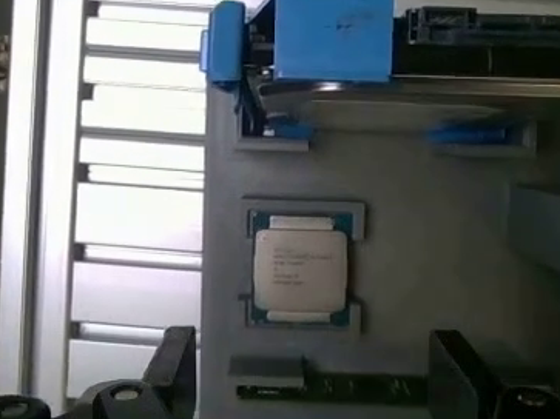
How far away does the grey tray at column 432, row 228 sit from the point where this was shot, in inches? Digits only.
11.5
Distance from camera to the hard drive at column 511, row 50: does it exceed 10 inches? Reply YES or NO.
NO
Need to know the nearer one: the surface at column 508, row 122 or the surface at column 347, row 393.
surface at column 508, row 122
Give me the depth of the surface at column 317, row 142. Give it in inches. Digits only.
11.3
